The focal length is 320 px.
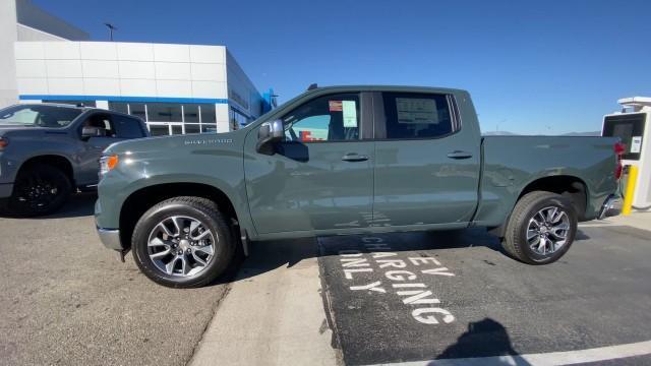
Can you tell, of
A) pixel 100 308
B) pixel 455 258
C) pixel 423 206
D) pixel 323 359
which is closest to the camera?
pixel 323 359

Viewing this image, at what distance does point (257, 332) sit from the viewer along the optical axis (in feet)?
7.77

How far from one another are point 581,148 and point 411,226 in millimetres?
2145

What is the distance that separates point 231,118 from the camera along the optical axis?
77.3ft

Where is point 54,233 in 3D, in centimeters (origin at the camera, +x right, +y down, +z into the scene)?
(-383, 71, 453)

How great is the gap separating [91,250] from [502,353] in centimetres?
443

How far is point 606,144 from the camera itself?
12.0 ft

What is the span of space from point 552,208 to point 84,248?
5.57 meters

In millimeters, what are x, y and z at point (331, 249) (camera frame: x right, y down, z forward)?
(72, 858, 4125)

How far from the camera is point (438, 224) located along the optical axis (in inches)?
135

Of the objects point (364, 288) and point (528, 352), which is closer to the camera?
point (528, 352)

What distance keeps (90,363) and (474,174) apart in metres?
3.53

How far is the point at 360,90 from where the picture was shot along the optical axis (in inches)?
129

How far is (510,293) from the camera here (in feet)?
9.88

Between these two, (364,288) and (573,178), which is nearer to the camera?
(364,288)

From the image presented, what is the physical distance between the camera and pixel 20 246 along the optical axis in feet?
13.1

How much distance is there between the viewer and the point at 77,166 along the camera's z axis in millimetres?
5691

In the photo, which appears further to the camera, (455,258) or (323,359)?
(455,258)

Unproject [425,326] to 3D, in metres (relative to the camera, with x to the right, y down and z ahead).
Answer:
(0.76, 1.10, 2.45)

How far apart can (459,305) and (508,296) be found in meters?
0.55

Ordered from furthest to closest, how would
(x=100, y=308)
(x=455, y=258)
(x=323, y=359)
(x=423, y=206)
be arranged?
(x=455, y=258) → (x=423, y=206) → (x=100, y=308) → (x=323, y=359)

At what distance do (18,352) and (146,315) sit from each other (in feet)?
2.45

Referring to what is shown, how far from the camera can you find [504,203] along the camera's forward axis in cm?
348
